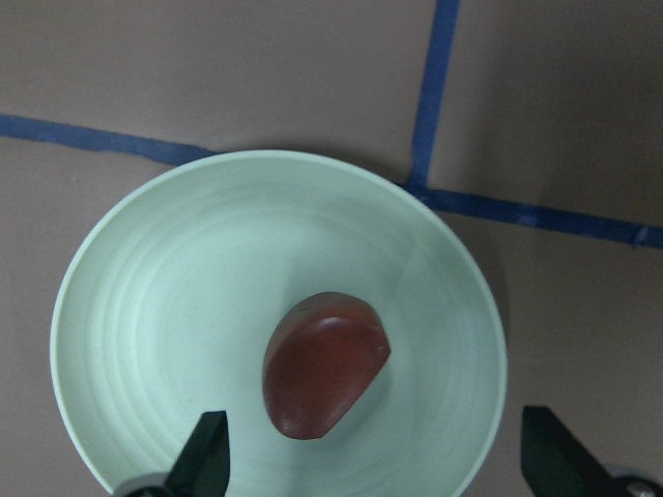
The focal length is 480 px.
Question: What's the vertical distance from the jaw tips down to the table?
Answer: around 6.5 centimetres

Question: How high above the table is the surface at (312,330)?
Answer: around 3.3 centimetres

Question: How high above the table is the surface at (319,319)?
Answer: around 3.0 centimetres

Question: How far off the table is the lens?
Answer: around 21.0 centimetres

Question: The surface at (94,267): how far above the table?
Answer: around 2.3 centimetres

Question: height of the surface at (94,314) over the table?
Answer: around 1.9 centimetres

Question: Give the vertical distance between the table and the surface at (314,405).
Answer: around 3.9 centimetres

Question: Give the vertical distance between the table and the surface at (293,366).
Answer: around 3.6 centimetres

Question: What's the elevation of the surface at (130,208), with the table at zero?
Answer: around 2.6 centimetres

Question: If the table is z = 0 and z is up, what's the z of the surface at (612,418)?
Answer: around 0.0 centimetres

